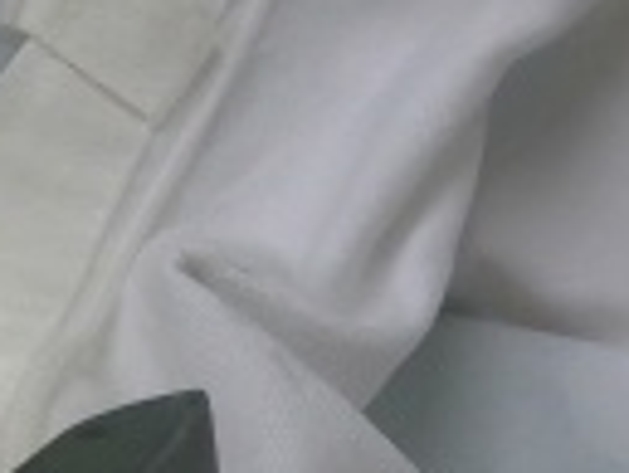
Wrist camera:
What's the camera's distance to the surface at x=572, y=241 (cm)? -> 20.7 cm.
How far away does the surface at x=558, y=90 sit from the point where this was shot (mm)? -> 216 mm.
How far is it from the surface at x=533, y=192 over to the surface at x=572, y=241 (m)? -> 0.013 m.
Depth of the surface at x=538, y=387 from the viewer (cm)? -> 18.5 cm.
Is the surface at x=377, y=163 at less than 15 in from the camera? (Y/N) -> Y.
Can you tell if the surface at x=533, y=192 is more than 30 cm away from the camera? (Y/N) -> N.
